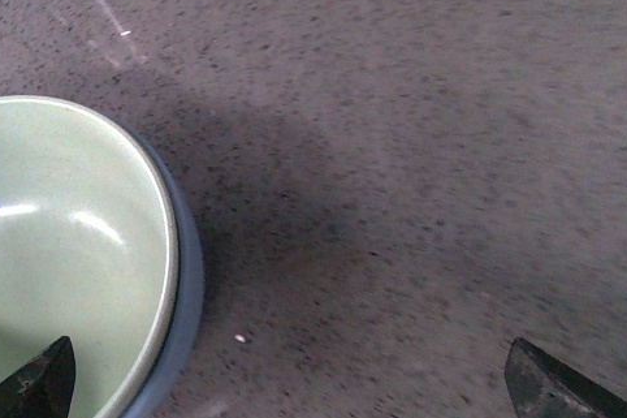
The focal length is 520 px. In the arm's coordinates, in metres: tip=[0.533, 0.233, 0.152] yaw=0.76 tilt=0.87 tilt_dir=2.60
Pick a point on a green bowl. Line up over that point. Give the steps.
Green bowl: at (9, 228)
Where the gripper would land: (341, 376)
Offset right in the image ≈ -0.132 m
Offset up in the image ≈ 0.057 m
Image right, in the arm's axes = (cos(yaw), sin(yaw)) = (cos(0.76), sin(0.76)) = (0.725, 0.689)
Image up, in the arm's axes = (-sin(yaw), cos(yaw)) = (-0.689, 0.725)
Move = offset right × image right + offset up × image up = -0.132 × (0.725, 0.689) + 0.057 × (-0.689, 0.725) = (-0.135, -0.050) m
Goal = tip + move = (0.533, 0.233) + (-0.135, -0.050) = (0.398, 0.183) m
Distance to move = √((-0.135)² + (-0.050)²) = 0.144 m
Lined up already (within 0.02 m)? 0.144 ≥ 0.02, so no
